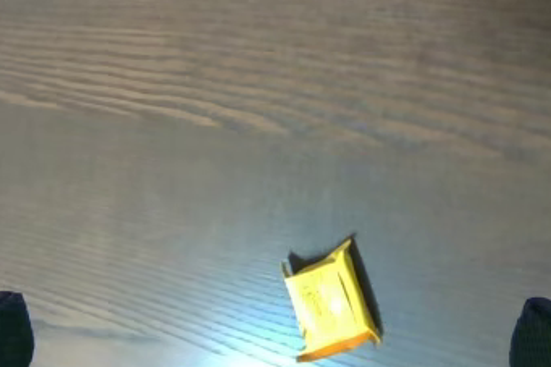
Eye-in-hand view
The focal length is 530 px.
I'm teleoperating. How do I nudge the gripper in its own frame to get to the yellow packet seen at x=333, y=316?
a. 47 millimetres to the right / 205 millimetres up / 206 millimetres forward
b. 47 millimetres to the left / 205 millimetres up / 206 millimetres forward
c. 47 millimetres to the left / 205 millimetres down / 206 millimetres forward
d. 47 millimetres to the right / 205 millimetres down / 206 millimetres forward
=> d.
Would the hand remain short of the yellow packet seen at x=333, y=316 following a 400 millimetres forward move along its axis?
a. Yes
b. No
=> b.
